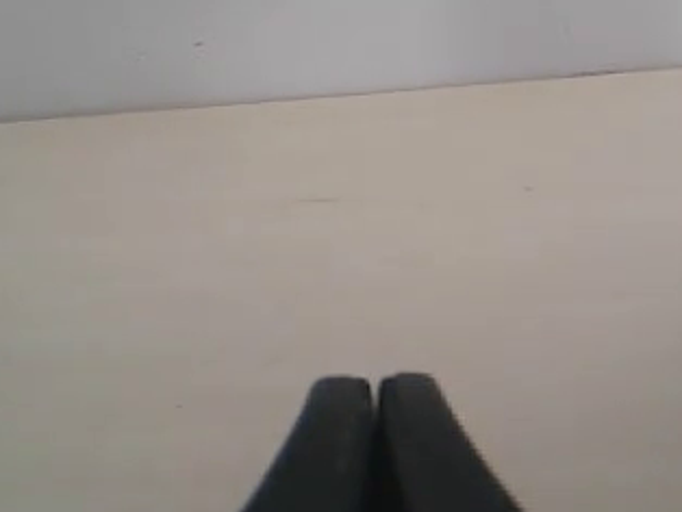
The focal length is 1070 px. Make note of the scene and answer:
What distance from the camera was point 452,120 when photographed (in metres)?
0.666

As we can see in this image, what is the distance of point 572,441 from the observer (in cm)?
42.4

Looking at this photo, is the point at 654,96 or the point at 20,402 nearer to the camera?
the point at 20,402

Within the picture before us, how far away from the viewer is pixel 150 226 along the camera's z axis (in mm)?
591

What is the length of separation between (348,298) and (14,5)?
0.327m

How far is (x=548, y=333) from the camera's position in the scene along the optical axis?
0.481 meters

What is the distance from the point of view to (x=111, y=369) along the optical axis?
488mm

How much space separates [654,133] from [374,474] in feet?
1.861

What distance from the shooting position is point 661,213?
557 mm

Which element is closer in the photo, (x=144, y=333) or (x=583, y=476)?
(x=583, y=476)

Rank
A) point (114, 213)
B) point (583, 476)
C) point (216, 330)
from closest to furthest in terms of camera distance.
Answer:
point (583, 476), point (216, 330), point (114, 213)

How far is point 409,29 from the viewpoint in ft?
2.258

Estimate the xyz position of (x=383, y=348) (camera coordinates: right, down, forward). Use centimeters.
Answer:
(1.9, 4.1, 48.3)

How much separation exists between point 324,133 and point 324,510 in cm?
58.7

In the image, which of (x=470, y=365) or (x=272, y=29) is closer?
(x=470, y=365)

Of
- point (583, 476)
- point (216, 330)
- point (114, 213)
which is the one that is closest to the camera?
point (583, 476)

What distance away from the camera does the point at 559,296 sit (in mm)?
503

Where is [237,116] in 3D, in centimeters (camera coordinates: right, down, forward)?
(-6.8, -9.2, 70.1)

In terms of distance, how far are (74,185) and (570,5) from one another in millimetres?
331

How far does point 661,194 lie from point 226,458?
0.280 m

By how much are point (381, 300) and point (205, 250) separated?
10.7 cm

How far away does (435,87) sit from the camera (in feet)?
2.334

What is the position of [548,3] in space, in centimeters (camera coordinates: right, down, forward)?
(13.4, -16.3, 67.7)
